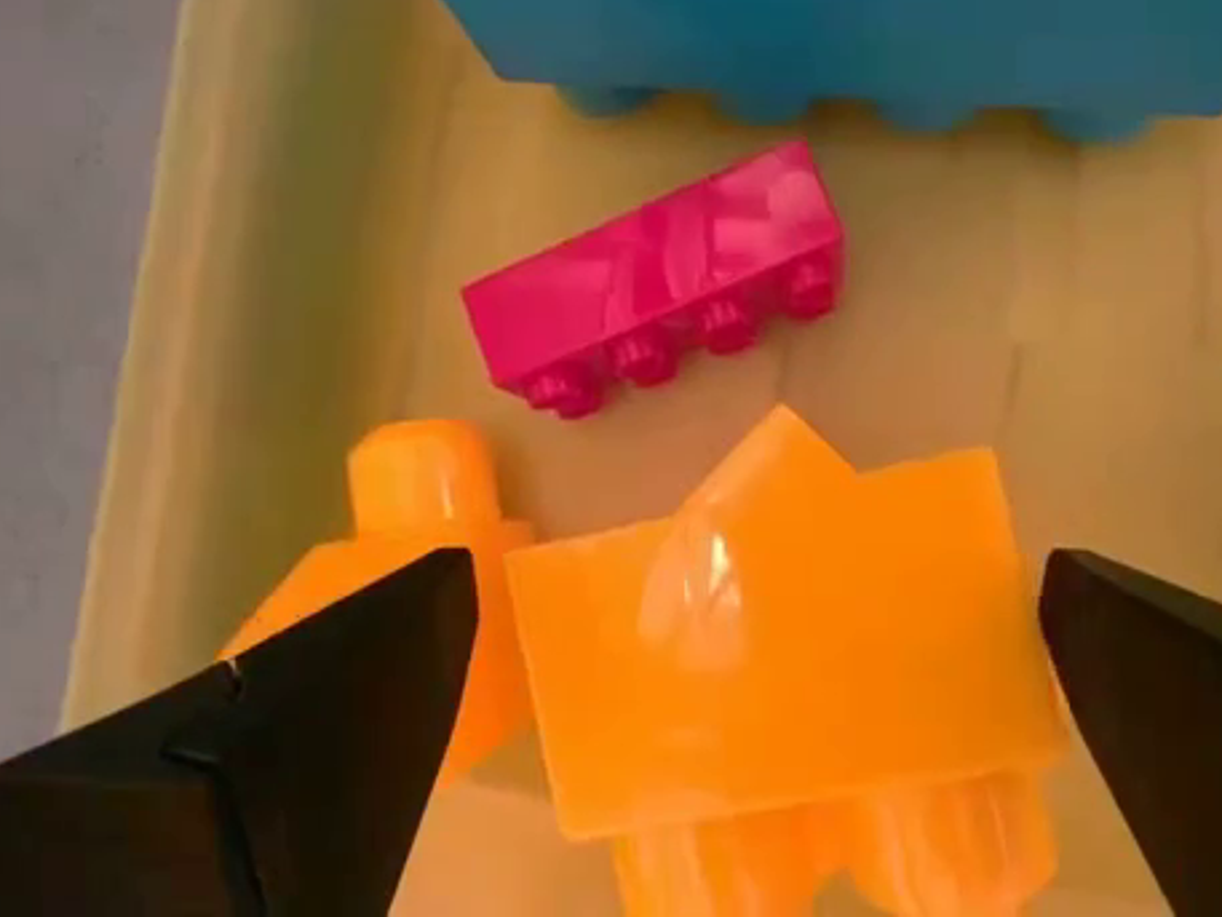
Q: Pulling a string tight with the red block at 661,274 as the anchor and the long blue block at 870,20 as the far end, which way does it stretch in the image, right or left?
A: right
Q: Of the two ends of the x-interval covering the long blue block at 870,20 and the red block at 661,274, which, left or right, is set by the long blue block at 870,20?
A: right
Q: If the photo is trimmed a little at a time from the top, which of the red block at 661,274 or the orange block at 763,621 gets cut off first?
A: the red block
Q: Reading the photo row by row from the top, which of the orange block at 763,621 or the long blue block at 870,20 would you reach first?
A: the long blue block
